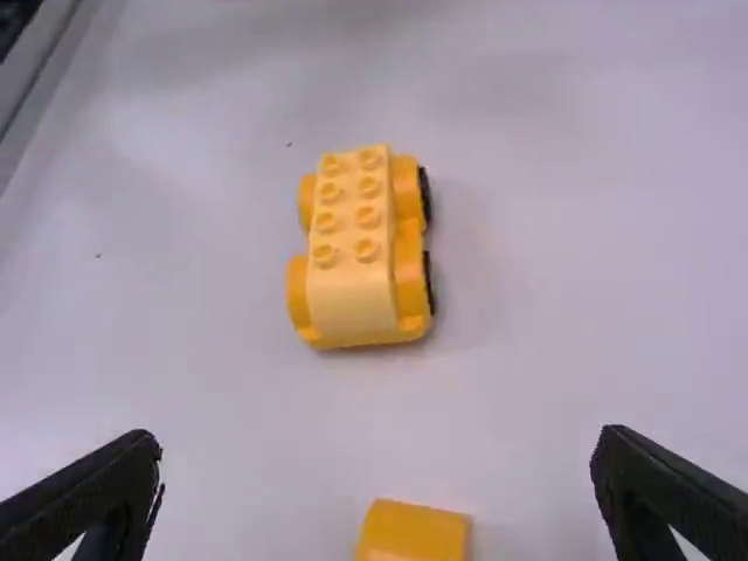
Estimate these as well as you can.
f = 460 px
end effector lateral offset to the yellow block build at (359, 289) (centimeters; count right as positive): -0.7
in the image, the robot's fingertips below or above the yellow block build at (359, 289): below
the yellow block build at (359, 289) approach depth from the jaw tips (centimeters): 8.1
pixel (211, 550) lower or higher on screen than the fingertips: lower
